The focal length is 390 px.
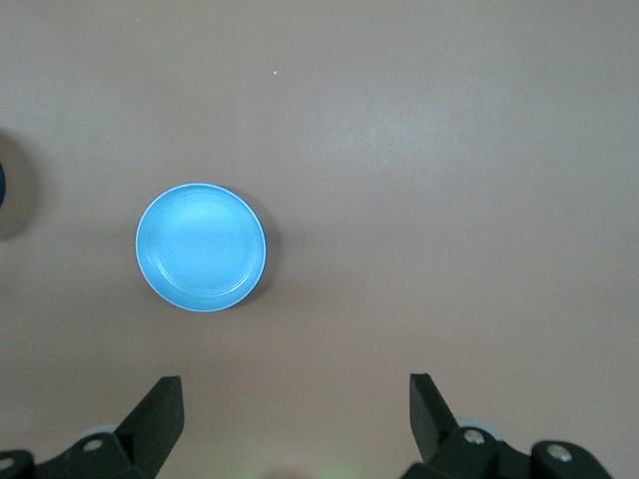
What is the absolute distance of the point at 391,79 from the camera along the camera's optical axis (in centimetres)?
56.2

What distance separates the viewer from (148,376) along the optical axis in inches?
25.30

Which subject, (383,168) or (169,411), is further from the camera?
(383,168)

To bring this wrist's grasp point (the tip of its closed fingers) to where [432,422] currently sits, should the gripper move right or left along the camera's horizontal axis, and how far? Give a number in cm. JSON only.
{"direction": "right", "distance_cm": 4.4}

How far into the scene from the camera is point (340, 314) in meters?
0.622

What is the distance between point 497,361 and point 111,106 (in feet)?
2.387

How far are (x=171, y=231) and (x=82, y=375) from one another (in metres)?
0.301

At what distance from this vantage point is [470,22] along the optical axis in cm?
54.9

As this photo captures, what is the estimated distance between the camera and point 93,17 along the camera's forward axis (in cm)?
55.0

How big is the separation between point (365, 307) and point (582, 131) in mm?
422

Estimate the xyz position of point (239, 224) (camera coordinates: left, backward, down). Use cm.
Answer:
(12.6, -59.1, -2.6)

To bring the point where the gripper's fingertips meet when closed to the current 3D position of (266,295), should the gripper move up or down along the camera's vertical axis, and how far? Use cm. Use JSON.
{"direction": "down", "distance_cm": 2.8}

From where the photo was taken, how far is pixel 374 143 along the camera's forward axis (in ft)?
1.895

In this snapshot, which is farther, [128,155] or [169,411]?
[128,155]

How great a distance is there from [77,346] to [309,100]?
548mm

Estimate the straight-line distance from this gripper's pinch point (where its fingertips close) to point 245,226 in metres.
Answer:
0.447

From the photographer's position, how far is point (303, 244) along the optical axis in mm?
604

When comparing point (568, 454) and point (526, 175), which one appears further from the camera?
point (526, 175)

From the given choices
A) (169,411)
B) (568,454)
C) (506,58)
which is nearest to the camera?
(568,454)

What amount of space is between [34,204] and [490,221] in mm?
709

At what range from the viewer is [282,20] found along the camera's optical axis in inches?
21.65

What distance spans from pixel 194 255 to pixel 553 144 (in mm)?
573

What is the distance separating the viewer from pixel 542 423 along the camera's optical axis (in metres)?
0.653

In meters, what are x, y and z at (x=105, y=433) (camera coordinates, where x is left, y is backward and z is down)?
(0.061, -0.108, 0.054)

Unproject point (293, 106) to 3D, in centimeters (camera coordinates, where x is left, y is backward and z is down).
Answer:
(4.3, -57.0, -19.9)

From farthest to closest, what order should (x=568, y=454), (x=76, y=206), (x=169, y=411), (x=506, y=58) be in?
1. (x=76, y=206)
2. (x=506, y=58)
3. (x=169, y=411)
4. (x=568, y=454)

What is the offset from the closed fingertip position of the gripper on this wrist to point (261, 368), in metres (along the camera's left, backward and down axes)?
(0.090, -0.475, 0.152)
